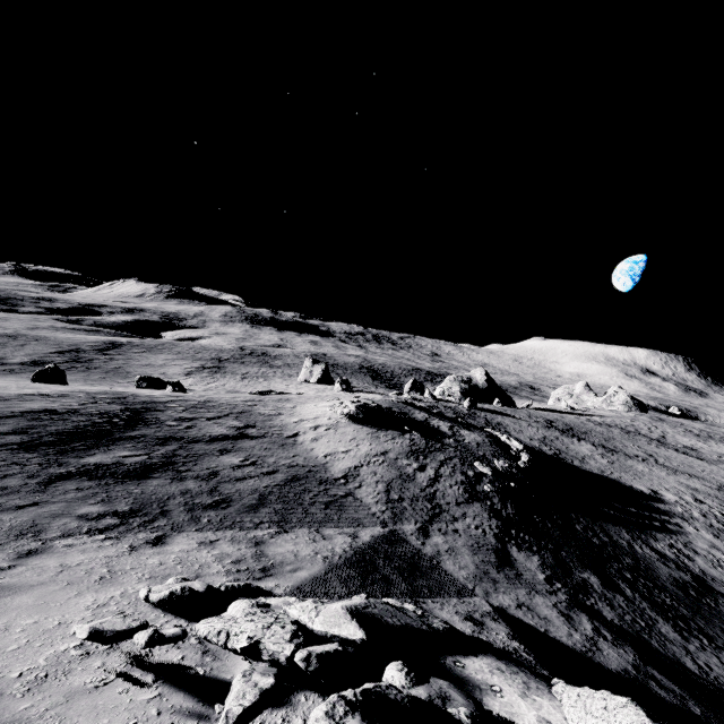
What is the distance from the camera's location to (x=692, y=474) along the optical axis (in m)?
33.5

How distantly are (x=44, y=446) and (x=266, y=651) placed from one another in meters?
12.4

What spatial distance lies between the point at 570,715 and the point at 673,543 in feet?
70.2

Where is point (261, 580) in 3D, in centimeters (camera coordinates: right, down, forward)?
(-181, 395, 654)

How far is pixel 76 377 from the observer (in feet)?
152

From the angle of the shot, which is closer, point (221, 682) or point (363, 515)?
point (221, 682)

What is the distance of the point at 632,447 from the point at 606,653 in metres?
42.0

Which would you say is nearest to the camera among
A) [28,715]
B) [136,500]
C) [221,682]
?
[28,715]

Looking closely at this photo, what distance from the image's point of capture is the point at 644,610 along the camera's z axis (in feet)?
37.1

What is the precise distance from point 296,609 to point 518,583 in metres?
9.62

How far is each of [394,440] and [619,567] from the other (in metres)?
11.4

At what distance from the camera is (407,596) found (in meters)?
7.89

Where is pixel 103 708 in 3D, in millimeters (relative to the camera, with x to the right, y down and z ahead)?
(-2368, 3176, 3316)

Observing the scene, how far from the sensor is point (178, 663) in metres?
4.06

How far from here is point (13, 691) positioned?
3.31 metres

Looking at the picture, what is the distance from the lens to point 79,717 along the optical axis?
3.18 meters

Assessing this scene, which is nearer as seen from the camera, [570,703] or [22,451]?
[570,703]

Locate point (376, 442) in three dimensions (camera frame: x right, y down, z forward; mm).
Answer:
(792, 4532, 20281)

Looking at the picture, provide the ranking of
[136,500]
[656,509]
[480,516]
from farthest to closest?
1. [656,509]
2. [480,516]
3. [136,500]

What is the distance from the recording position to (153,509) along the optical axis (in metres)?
9.31

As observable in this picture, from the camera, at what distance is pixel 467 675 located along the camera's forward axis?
3.60 m

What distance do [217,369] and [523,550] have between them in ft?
204

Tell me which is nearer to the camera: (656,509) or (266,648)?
(266,648)
